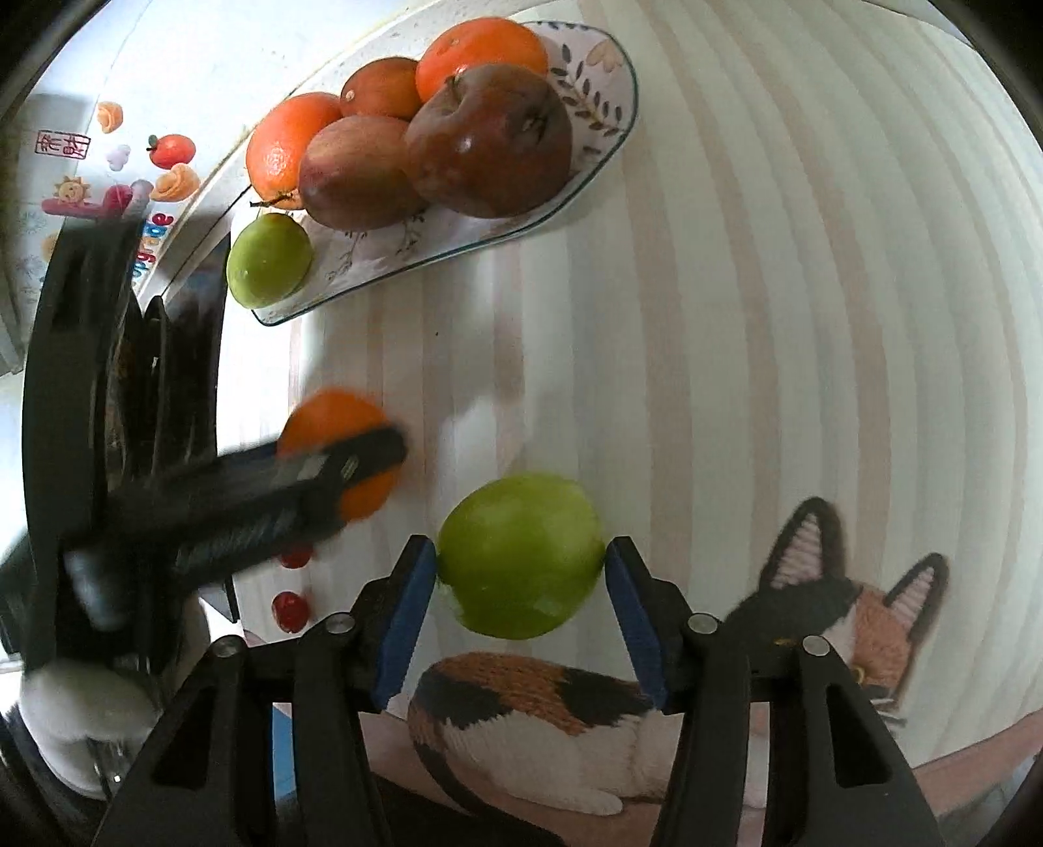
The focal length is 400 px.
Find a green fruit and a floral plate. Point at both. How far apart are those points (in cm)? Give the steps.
Green fruit: at (523, 548), depth ≈ 10.6 cm
Floral plate: at (603, 113), depth ≈ 12.6 cm
Gap in the image plane ≈ 17.2 cm
Depth gap = 12.6 − 10.6 = 2.0 cm
Distance = √(gap in the image plane² + depth gap²) = √(17.2² + 2.0²) = 17.3 cm
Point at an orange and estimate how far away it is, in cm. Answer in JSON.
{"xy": [331, 416], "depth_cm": 15.2}
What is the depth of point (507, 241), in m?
0.166
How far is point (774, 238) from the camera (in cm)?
11.7
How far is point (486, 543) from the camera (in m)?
0.108
